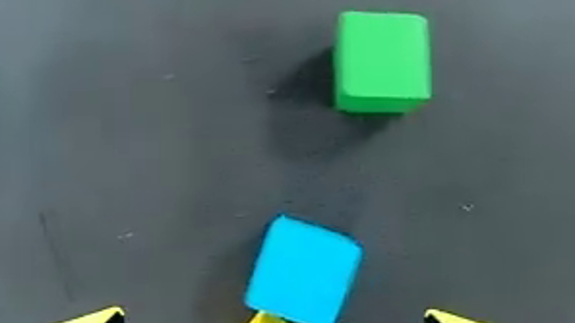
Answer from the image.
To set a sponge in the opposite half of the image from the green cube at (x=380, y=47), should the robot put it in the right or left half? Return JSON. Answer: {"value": "left"}
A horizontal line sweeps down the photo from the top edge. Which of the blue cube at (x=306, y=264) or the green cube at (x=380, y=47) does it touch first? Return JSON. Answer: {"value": "the green cube"}
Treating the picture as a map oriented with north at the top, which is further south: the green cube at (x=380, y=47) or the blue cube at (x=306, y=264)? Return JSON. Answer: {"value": "the blue cube"}
